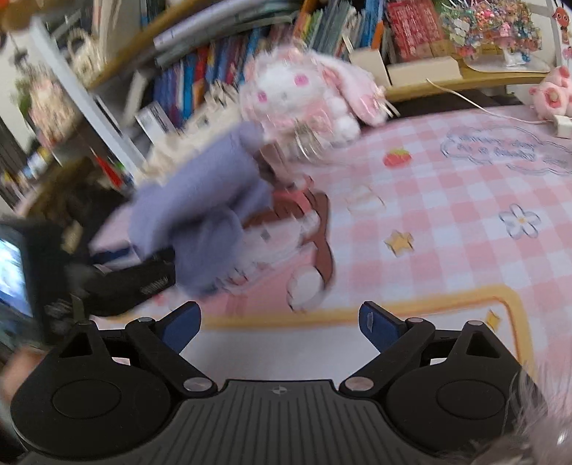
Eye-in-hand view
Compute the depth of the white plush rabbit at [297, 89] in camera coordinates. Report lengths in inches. Somewhere near 13.1 inches.
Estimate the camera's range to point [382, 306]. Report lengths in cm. About 20.2 centimeters from the camera.
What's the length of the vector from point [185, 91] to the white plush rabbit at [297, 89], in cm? roughly 30.9 centimeters
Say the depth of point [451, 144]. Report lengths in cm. Point [451, 144] sits about 29.3 centimeters away.
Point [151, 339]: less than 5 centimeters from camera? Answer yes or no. no
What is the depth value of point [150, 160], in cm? Its depth is about 52.1 centimeters.
